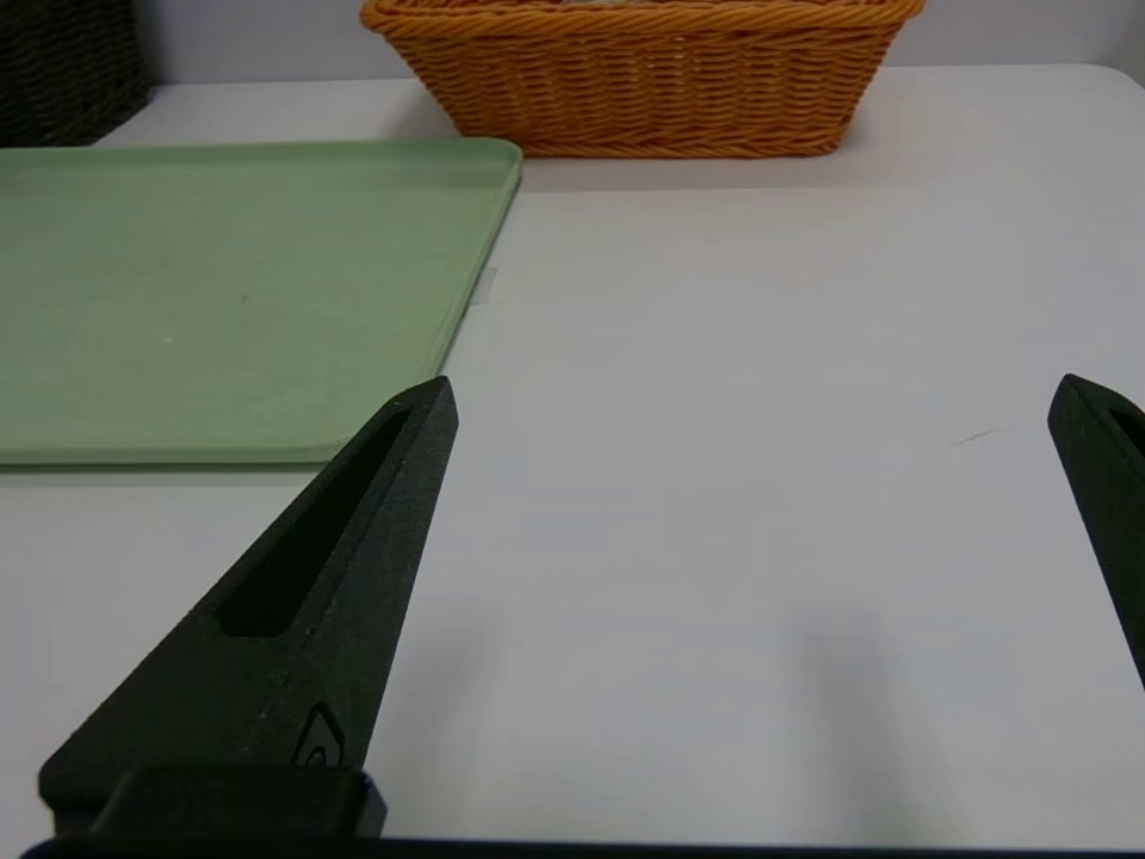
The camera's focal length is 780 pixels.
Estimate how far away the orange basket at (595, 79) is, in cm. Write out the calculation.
Physical size ~ 24.3 cm
Opposite edges: (421, 78), (871, 78)
Size in pixels = 871 - 421 = 450 px
Distance = focal length * physical size / size in pixels = 780 * 24.3 / 450 = 42.1 cm
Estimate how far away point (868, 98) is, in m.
0.53
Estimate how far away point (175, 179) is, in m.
0.45
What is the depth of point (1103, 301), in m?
0.34
